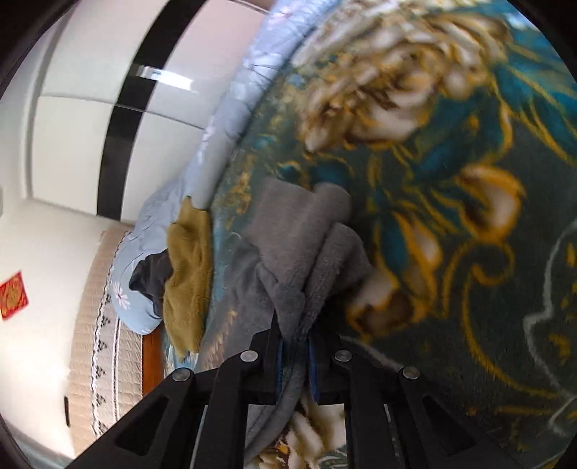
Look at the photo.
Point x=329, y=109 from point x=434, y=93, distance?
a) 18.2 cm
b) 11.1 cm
b) 11.1 cm
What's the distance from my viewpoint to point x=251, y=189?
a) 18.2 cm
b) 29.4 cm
b) 29.4 cm
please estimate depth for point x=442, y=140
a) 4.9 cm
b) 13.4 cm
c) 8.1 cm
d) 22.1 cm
c) 8.1 cm
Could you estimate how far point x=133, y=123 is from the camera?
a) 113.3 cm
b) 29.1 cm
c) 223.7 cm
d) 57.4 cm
a) 113.3 cm
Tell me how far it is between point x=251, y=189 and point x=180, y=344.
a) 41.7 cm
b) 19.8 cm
a) 41.7 cm
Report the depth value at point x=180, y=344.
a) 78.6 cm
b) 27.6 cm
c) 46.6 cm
c) 46.6 cm
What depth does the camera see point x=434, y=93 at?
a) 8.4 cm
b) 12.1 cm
a) 8.4 cm
